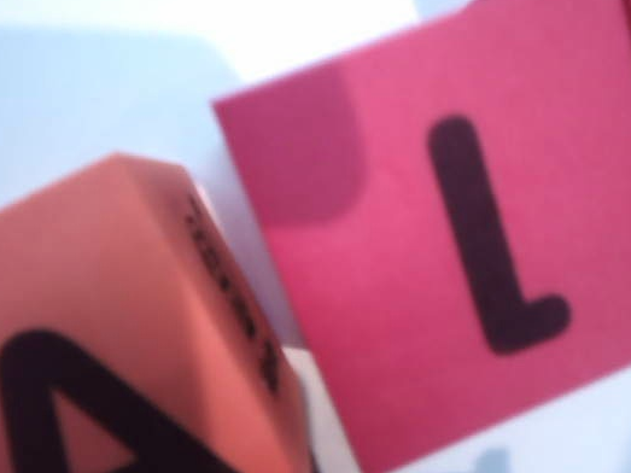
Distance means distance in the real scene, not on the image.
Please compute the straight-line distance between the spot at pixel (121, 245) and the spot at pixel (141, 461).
Around 2.6 centimetres
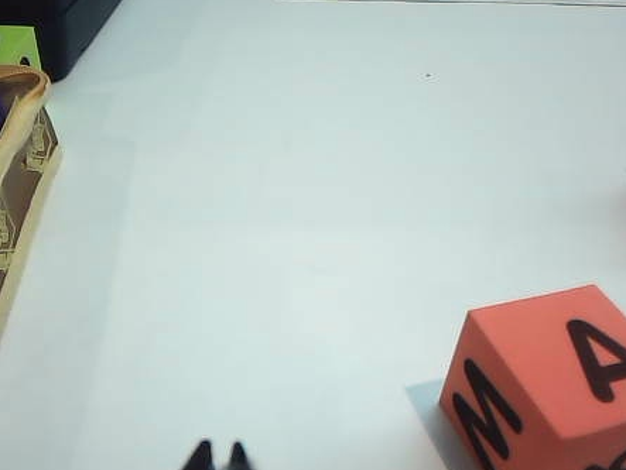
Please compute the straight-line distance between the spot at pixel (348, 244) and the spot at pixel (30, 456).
Around 16.6 centimetres
